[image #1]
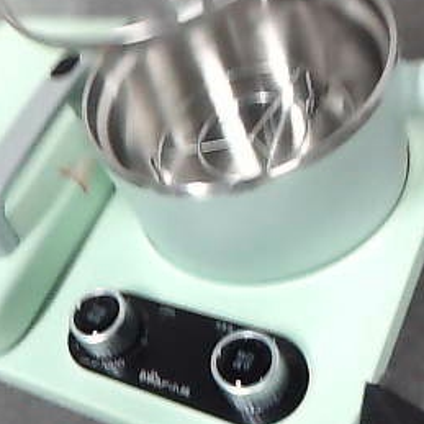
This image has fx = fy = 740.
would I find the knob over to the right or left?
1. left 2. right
1

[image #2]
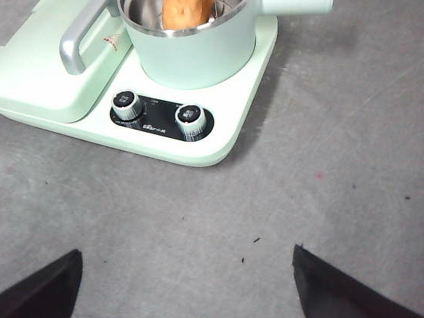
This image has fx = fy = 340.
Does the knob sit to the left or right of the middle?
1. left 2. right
1

